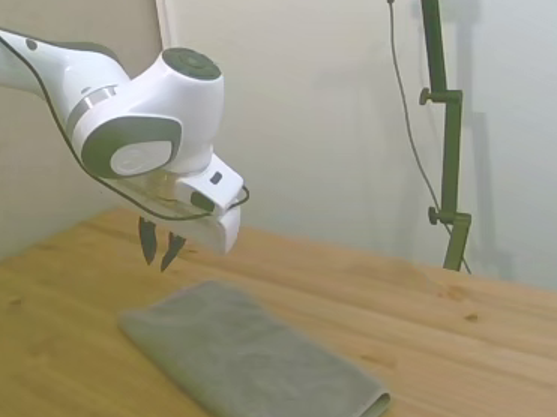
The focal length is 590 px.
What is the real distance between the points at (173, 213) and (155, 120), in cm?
18.8
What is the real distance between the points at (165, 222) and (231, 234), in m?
0.094
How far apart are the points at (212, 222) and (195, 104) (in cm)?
18.1
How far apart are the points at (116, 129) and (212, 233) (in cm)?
22.2
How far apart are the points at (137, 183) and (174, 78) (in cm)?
20.3
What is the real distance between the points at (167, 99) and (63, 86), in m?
0.122
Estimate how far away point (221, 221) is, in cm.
72.2
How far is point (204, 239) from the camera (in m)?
0.763
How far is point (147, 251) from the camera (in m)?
0.842
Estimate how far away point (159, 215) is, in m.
0.779
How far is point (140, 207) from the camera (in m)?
0.789
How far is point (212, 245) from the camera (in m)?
0.762
